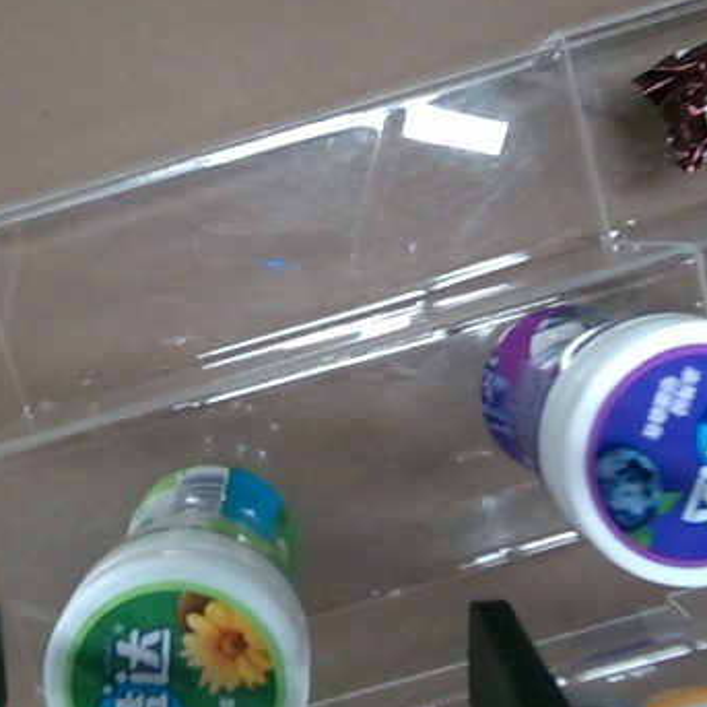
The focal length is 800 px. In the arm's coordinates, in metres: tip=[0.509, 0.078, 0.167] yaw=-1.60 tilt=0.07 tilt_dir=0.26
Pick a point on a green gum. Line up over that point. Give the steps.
Green gum: pixel (180, 658)
Going straight down, the gripper lands at: (248, 589)
Gap right in the picture ≈ -0.014 m
Gap up in the picture ≈ -0.013 m
Picture right, in the arm's axes = (cos(yaw), sin(yaw)) = (cos(-1.60), sin(-1.60)) = (-0.029, -1.000)
Picture up, in the arm's axes = (-sin(yaw), cos(yaw)) = (1.000, -0.029)
Move = gap right · picture right + gap up · picture up = -0.014 · (-0.029, -1.000) + (-0.013) · (1.000, -0.029) = (-0.013, 0.014) m
New position = tip + move = (0.509, 0.078) + (-0.013, 0.014) = (0.496, 0.092) m
Distance to move = √((-0.013)² + 0.014²) = 0.019 m
Lined up before moving (within 0.02 m)? 0.019 < 0.02, so yes
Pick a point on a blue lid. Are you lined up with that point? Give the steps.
Blue lid: pixel (687, 448)
Going straight down, the gripper lands at: (248, 589)
Gap right in the picture ≈ 0.088 m
Gap up in the picture ≈ 0.029 m
Picture right, in the arm's axes = (cos(yaw), sin(yaw)) = (cos(-1.60), sin(-1.60)) = (-0.029, -1.000)
Picture up, in the arm's axes = (-sin(yaw), cos(yaw)) = (1.000, -0.029)
Move = gap right · picture right + gap up · picture up = 0.088 · (-0.029, -1.000) + 0.029 · (1.000, -0.029) = (0.026, -0.089) m
New position = tip + move = (0.509, 0.078) + (0.026, -0.089) = (0.535, -0.011) m
Distance to move = √(0.026² + (-0.089)²) = 0.093 m
Lined up (within 0.02 m)? 0.093 ≥ 0.02, so no
